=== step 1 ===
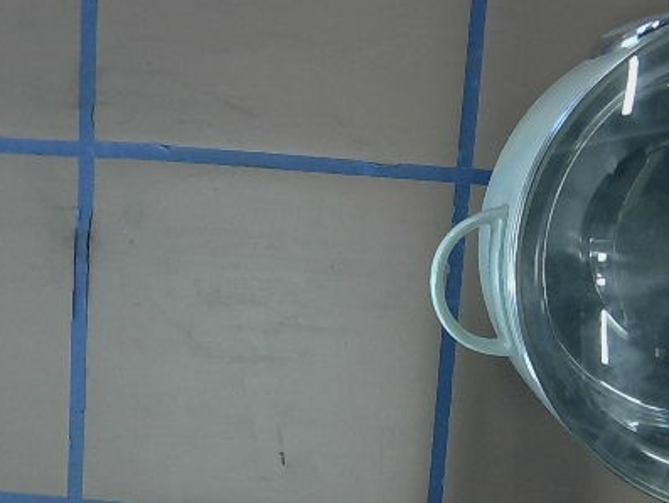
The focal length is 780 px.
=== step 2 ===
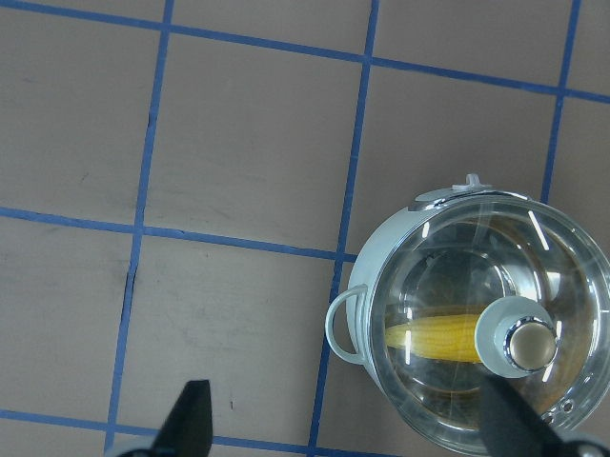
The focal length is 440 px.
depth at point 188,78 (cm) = 51.8
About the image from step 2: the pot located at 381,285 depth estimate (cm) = 39.9
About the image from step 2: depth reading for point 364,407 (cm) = 53.8
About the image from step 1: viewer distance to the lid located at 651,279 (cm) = 44.2
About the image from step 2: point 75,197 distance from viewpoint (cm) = 51.5
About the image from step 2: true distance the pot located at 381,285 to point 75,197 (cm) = 36.8
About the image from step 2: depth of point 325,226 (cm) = 53.0
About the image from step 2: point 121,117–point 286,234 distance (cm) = 23.7
